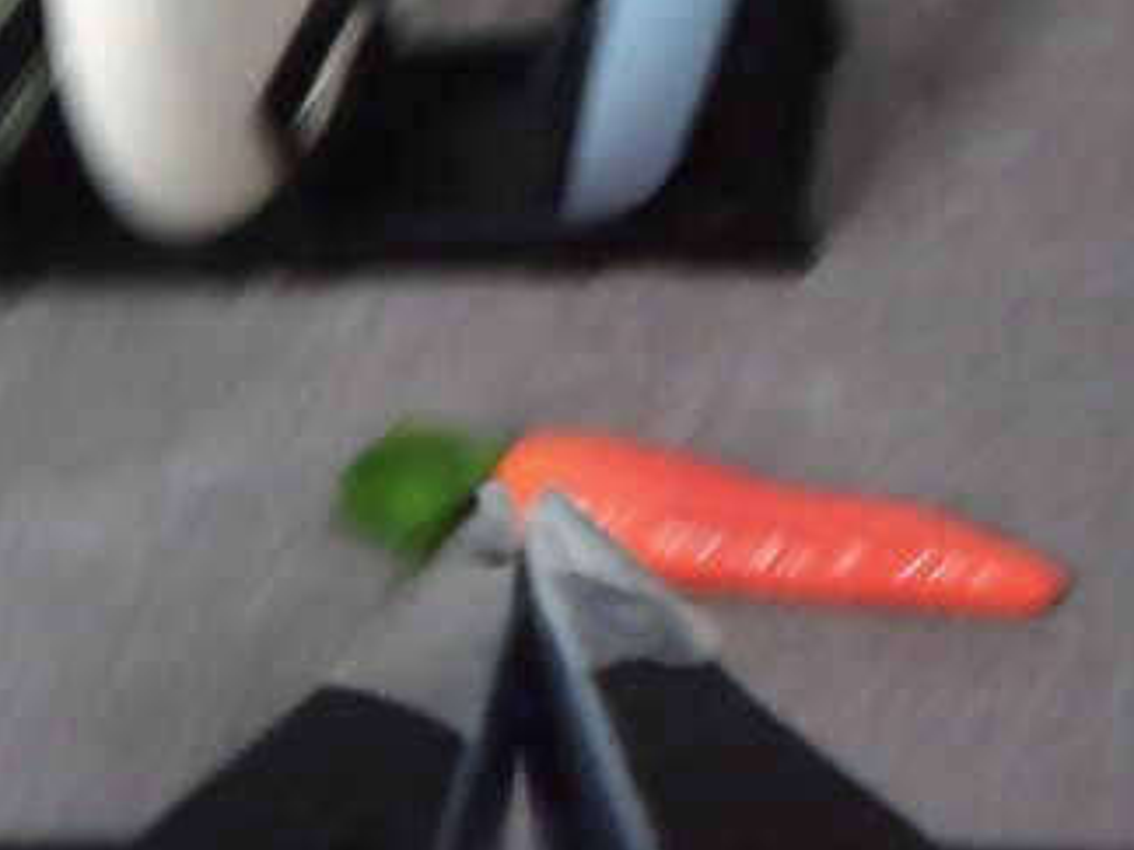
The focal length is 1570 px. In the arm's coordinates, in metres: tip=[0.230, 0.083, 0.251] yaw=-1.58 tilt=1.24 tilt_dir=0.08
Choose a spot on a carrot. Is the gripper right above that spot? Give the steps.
Carrot: at (778, 529)
Where the gripper would land: below the image
Offset right in the image ≈ 0.014 m
Offset up in the image ≈ 0.160 m
Image right, in the arm's axes = (cos(yaw), sin(yaw)) = (cos(-1.58), sin(-1.58)) = (-0.009, -1.000)
Image up, in the arm's axes = (-sin(yaw), cos(yaw)) = (1.000, -0.009)
Move = offset right · image right + offset up · image up = 0.014 · (-0.009, -1.000) + 0.160 · (1.000, -0.009) = (0.160, -0.015) m
Goal = tip + move = (0.230, 0.083) + (0.160, -0.015) = (0.390, 0.068) m
Length of the move = √(0.160² + (-0.015)²) = 0.161 m
Lined up (within 0.02 m)? 0.161 ≥ 0.02, so no
